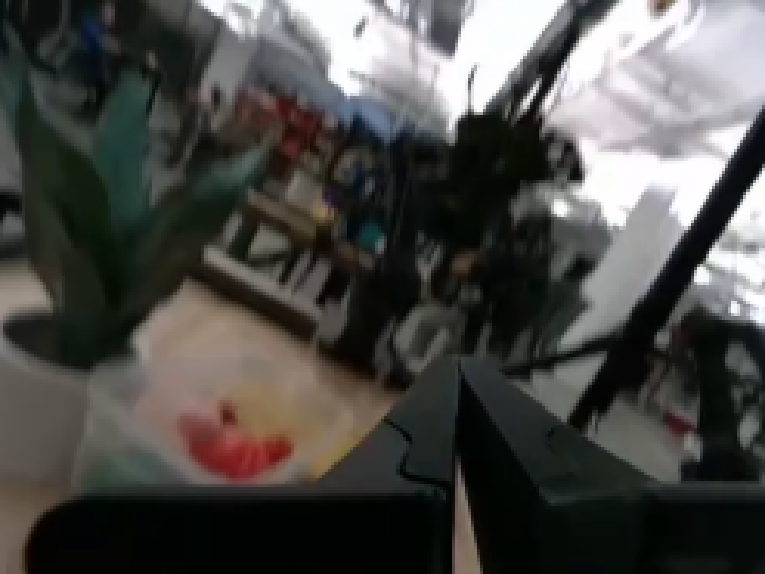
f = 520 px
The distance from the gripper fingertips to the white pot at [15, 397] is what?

12.0 in

